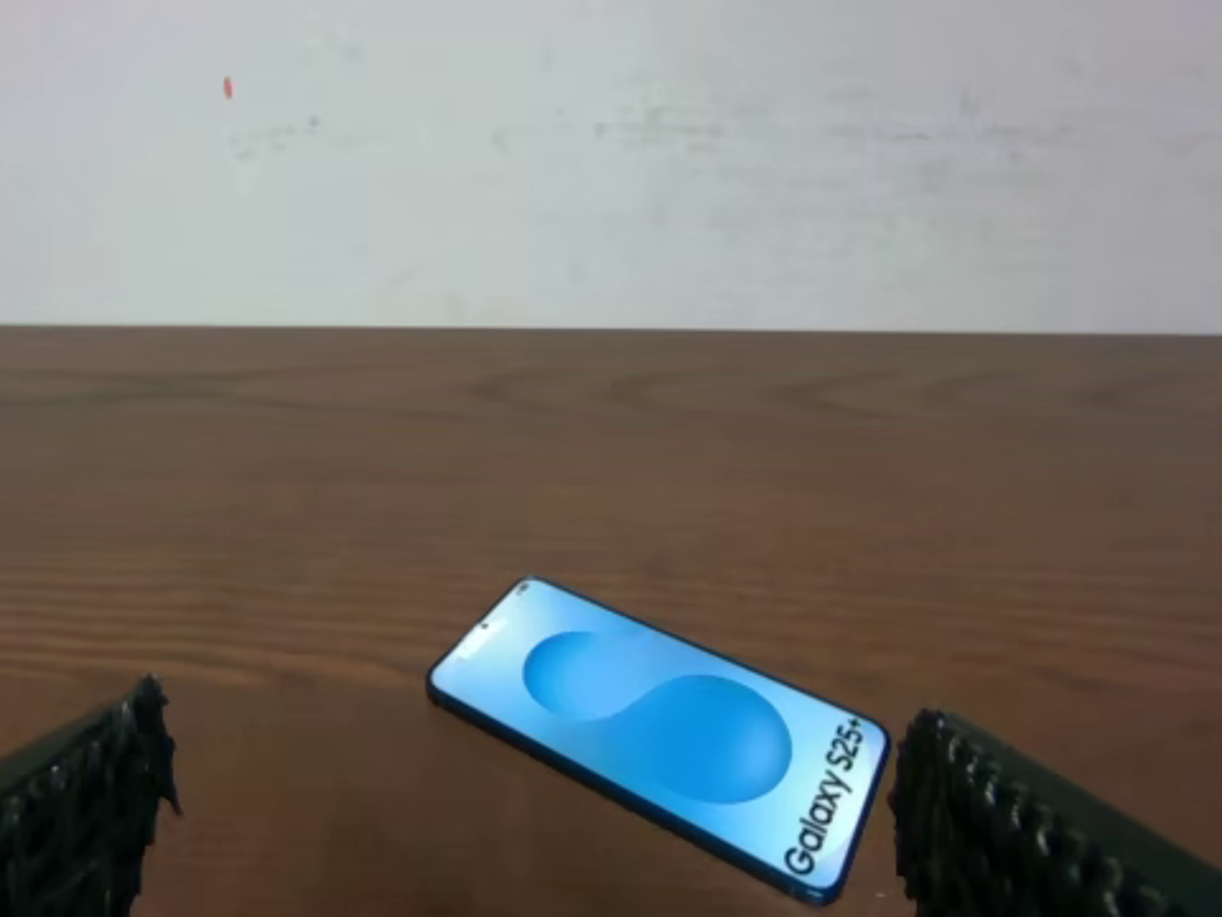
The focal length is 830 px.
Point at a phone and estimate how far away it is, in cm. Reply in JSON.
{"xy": [724, 752], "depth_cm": 28.5}
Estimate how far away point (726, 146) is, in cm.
54.9
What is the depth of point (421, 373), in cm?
54.7
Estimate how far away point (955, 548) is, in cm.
39.2
